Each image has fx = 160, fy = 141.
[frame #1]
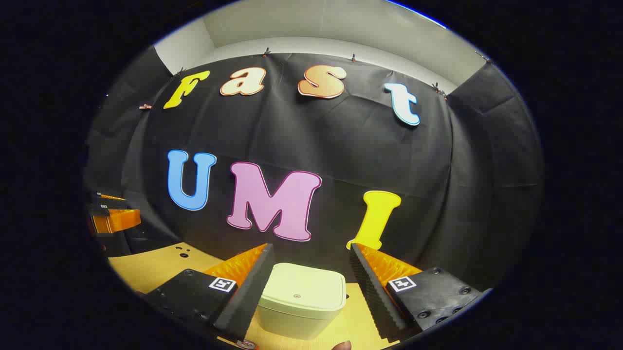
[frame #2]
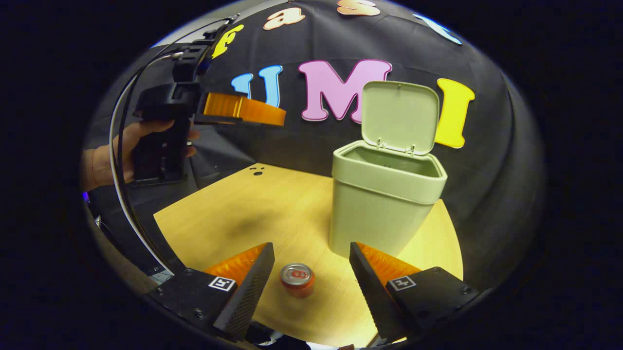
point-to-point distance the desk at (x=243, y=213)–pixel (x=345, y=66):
70.2 cm
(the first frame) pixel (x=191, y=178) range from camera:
53.5 cm
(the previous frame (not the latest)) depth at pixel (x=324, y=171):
53.9 cm
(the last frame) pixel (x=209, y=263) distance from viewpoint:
28.7 cm
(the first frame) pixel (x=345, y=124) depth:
53.7 cm
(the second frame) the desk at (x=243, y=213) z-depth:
50.3 cm
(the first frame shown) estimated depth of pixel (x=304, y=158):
54.2 cm
